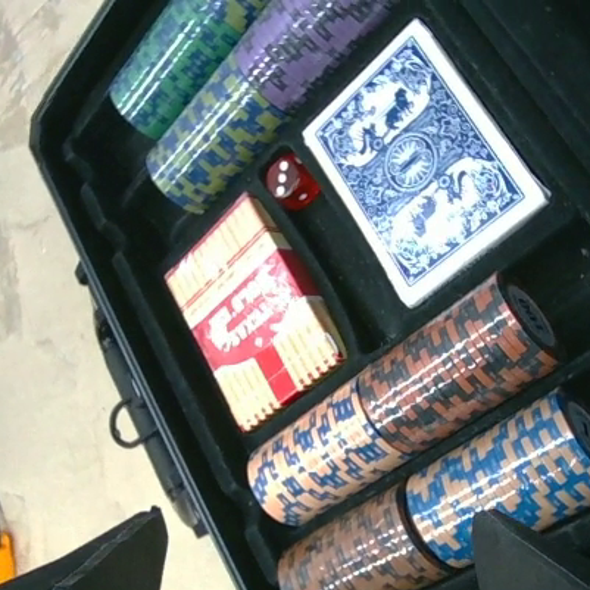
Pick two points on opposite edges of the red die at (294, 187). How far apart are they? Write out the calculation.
Physical size ≈ 2.2 cm
Opposite edges: (275, 163), (307, 204)
Apparent size = √((307 − 275)² + (204 − 163)²) = 52 px
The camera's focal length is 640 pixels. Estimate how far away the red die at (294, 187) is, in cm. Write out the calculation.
Distance from the camera = focal length × physical size ÷ apparent size = 640 × 2.2 ÷ 52 = 27.1 cm
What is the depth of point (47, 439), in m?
0.436
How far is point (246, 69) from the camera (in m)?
0.263
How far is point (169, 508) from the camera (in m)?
0.373
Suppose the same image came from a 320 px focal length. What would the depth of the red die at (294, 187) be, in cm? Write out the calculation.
Distance from the camera = focal length × physical size ÷ apparent size = 320 × 2.2 ÷ 52 = 13.5 cm
